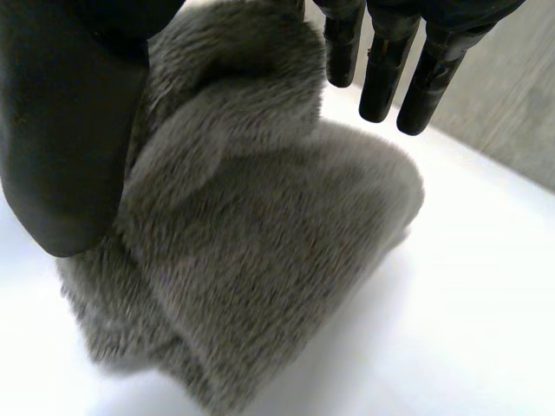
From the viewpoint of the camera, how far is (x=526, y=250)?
0.413 m

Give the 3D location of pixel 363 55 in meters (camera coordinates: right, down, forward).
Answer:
(0.189, -0.318, 0.719)

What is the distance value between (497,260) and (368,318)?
193mm

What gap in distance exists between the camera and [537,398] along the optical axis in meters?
0.289

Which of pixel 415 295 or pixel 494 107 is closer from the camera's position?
pixel 415 295

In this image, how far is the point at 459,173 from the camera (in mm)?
518

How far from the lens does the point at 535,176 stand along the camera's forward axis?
54.1 cm

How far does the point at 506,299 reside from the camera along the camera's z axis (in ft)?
1.165

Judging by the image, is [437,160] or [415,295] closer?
[415,295]

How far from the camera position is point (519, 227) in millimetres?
442

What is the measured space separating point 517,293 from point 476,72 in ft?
1.294

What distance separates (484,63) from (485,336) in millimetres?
461

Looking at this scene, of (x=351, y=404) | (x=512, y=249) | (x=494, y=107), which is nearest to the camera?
(x=351, y=404)

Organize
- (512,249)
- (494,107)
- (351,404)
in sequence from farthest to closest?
(494,107), (512,249), (351,404)

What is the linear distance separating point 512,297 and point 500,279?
0.022 meters

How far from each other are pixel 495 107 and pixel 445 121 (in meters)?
0.082

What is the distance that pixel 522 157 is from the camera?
55.0 cm

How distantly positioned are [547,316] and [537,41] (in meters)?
0.414

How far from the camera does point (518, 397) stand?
287 mm

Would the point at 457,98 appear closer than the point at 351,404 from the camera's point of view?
No

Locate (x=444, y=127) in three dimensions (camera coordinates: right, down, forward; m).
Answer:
(0.314, -0.143, 0.628)

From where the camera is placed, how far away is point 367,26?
0.703 m

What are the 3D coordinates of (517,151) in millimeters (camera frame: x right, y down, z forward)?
(397, -88, 554)
